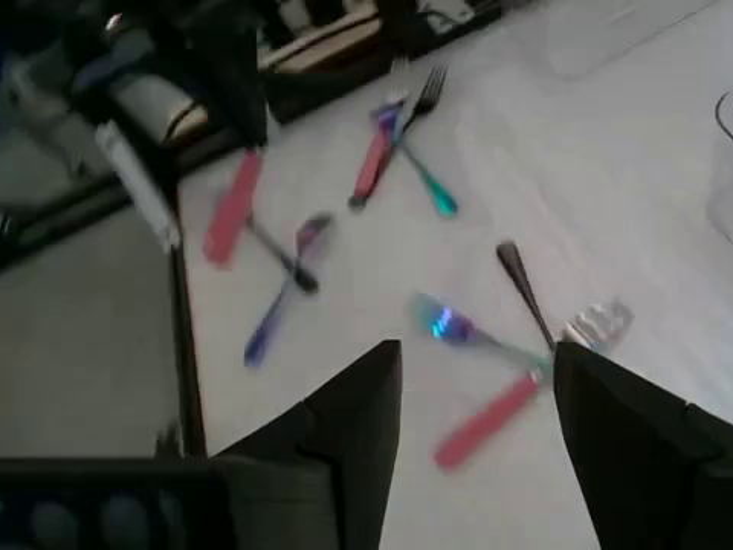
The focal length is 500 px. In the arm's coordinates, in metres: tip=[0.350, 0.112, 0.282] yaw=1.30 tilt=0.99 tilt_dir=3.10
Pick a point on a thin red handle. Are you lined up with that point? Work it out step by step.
Thin red handle: pixel (455, 449)
Going straight down, the gripper lands at: (585, 527)
Offset right in the image ≈ -0.087 m
Offset up in the image ≈ 0.056 m
Image right, in the arm's axes = (cos(yaw), sin(yaw)) = (cos(1.30), sin(1.30)) = (0.267, 0.964)
Image up, in the arm's axes = (-sin(yaw), cos(yaw)) = (-0.964, 0.267)
Move = offset right × image right + offset up × image up = -0.087 × (0.267, 0.964) + 0.056 × (-0.964, 0.267) = (-0.077, -0.069) m
Target = tip + move = (0.350, 0.112) + (-0.077, -0.069) = (0.273, 0.043) m
Length of the move = √((-0.077)² + (-0.069)²) = 0.103 m
Lined up (within 0.02 m)? 0.103 ≥ 0.02, so no
